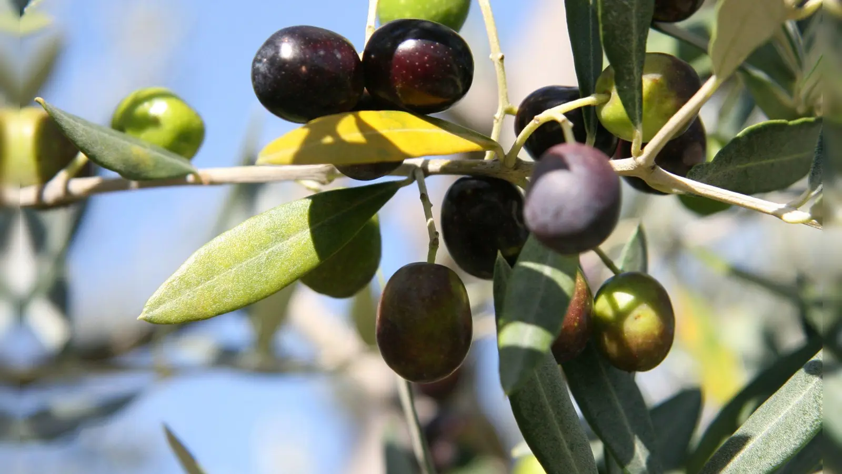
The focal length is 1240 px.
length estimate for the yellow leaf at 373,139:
4 centimeters
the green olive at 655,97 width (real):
2 centimeters
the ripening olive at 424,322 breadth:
2 centimeters
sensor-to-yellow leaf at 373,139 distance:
21 centimeters
